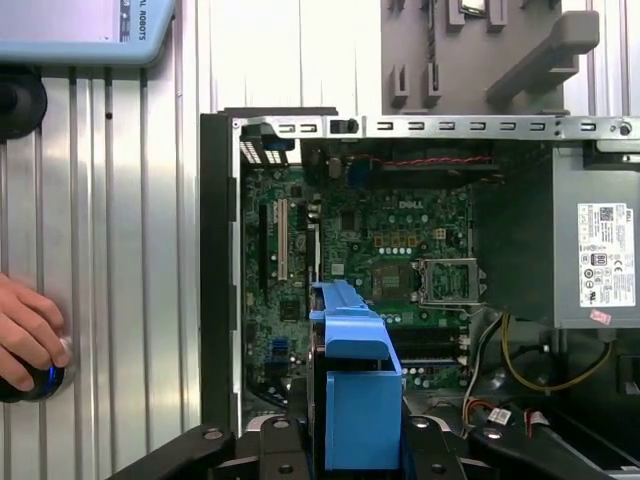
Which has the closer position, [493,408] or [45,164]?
[493,408]

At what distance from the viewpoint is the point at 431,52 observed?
44.0cm

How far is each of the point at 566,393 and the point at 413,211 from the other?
0.254 metres

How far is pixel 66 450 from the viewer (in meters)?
0.442

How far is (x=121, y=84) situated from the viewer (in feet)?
1.477

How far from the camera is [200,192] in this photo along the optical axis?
27.3 centimetres

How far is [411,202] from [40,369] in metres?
0.424

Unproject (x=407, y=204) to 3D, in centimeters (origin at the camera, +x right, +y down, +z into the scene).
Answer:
(9.8, -4.4, 43.3)

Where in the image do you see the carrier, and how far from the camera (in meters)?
[360, 395], 0.111 meters

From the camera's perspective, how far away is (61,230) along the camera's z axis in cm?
44.6

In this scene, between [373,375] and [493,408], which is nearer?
[373,375]

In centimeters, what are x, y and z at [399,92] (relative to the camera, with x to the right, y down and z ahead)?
(8.8, -16.3, 42.4)

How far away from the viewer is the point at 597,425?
37.2 centimetres

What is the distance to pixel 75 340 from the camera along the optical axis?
445 mm

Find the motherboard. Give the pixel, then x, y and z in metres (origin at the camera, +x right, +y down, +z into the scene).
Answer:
[390,235], at (0.079, -0.010, 0.432)

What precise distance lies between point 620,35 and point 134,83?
0.566m

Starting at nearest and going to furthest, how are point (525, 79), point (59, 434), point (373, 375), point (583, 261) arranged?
1. point (373, 375)
2. point (583, 261)
3. point (525, 79)
4. point (59, 434)

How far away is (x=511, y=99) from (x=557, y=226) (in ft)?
0.722

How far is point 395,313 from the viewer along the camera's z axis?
0.431 meters

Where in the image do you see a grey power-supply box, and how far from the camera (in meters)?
[600,260], 0.294 meters
